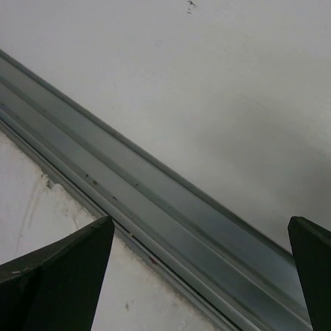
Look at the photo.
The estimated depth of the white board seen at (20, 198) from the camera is 32.3 cm.
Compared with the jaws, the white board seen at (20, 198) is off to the left.
